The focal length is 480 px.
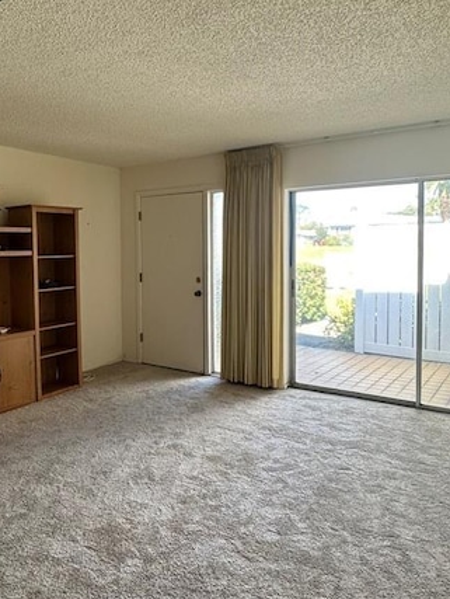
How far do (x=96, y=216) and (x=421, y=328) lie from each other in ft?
12.3

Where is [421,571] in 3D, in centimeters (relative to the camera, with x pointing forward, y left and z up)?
(219, -84, -116)

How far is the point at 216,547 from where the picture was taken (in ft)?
7.60

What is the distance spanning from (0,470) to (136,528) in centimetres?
117

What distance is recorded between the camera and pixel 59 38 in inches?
85.9

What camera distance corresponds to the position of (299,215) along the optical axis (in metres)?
4.91

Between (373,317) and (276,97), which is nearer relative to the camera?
(276,97)

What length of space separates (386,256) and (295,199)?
4.86 ft

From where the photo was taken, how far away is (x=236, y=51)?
7.89 feet

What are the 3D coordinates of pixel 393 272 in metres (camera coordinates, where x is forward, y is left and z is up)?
(5.67, -1.95, 0.34)

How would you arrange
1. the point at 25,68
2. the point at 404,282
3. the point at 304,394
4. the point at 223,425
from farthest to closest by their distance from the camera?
1. the point at 404,282
2. the point at 304,394
3. the point at 223,425
4. the point at 25,68

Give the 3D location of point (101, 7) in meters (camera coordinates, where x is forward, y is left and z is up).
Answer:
(1.91, 0.52, 1.23)

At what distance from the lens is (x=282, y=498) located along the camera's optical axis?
2.79 meters

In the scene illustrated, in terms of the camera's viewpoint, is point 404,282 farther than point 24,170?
Yes

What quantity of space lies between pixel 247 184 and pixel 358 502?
313cm

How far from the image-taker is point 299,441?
142 inches

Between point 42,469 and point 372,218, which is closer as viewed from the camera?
point 42,469

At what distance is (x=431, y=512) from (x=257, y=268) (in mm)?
2719

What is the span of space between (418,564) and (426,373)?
3369 mm

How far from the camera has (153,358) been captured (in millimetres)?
5895

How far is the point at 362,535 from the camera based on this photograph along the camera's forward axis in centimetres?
245

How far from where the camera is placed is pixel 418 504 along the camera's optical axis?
2.74 meters

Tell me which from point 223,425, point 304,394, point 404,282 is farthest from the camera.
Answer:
point 404,282
